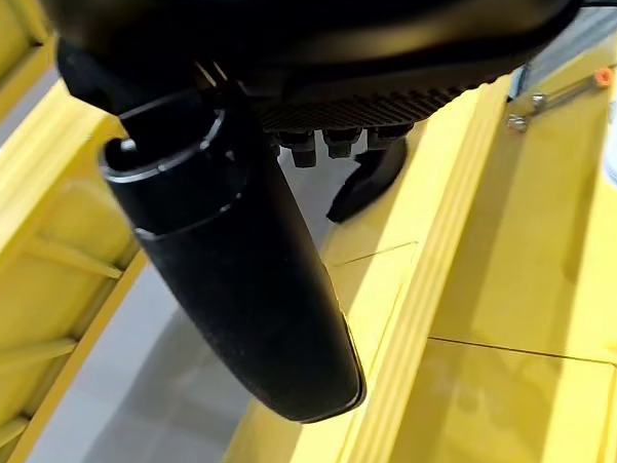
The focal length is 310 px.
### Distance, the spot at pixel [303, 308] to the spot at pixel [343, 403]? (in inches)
Approx. 1.7 inches.

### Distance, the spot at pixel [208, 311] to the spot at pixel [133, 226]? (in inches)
Approx. 0.9 inches.

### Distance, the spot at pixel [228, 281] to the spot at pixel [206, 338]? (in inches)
Approx. 0.8 inches.

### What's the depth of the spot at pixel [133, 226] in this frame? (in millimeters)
Approx. 61 millimeters.

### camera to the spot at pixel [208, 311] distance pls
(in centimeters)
Approx. 6.7 centimeters.

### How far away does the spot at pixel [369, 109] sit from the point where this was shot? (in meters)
Approx. 0.069 meters.

